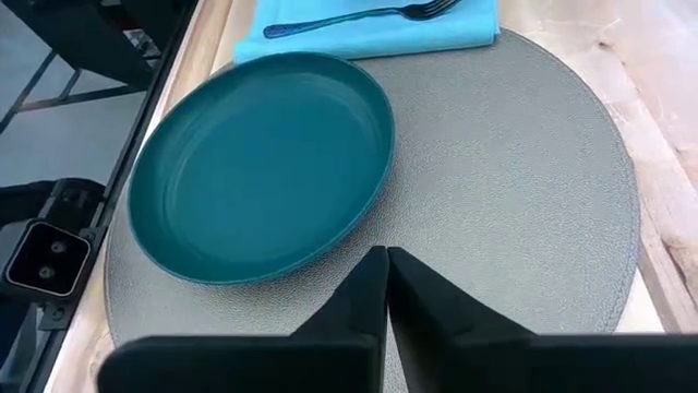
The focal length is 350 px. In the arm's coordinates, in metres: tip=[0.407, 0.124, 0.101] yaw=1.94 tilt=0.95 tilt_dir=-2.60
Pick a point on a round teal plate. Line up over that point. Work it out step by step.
Round teal plate: at (262, 164)
Spot straight below the gripper: (415, 331)
Offset right in the picture: about -0.105 m
Offset up in the picture: about 0.125 m
Picture right, in the arm's axes = (cos(yaw), sin(yaw)) = (cos(1.94), sin(1.94)) = (-0.361, 0.933)
Picture up, in the arm's axes = (-sin(yaw), cos(yaw)) = (-0.933, -0.361)
Move = offset right * picture right + offset up * picture up = -0.105 * (-0.361, 0.933) + 0.125 * (-0.933, -0.361) = (-0.079, -0.143) m
Goal = tip + move = (0.407, 0.124) + (-0.079, -0.143) = (0.328, -0.019) m
Length of the move = sqrt((-0.079)^2 + (-0.143)^2) = 0.163 m
Already lined up (within 0.02 m)? 0.163 >= 0.02, so no
